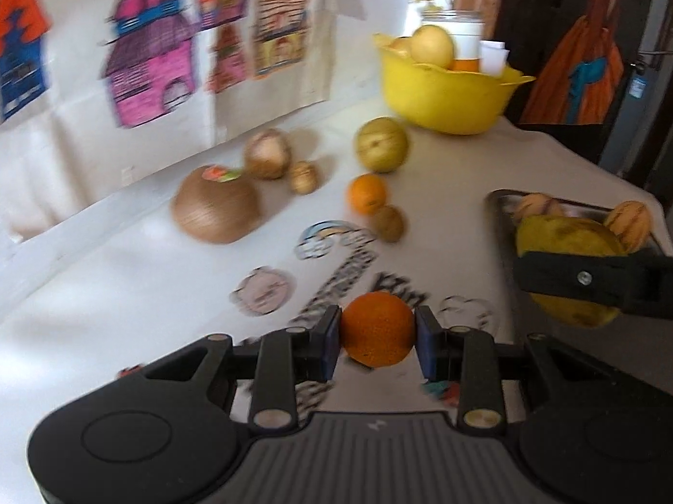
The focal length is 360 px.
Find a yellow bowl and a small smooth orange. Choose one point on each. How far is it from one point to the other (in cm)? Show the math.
Yellow bowl: at (461, 103), depth ~ 39.3 cm
Small smooth orange: at (378, 323), depth ~ 13.3 cm
Offset in the image plane ~ 20.7 cm
Depth offset = 39.3 - 13.3 = 26.0 cm
Distance = sqrt(offset in the image plane**2 + depth offset**2) = sqrt(20.7**2 + 26.0**2) = 33.2 cm
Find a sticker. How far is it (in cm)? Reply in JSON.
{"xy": [150, 64], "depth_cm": 19.1}
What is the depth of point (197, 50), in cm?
21.9
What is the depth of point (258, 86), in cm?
29.8
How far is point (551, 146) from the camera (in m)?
0.498
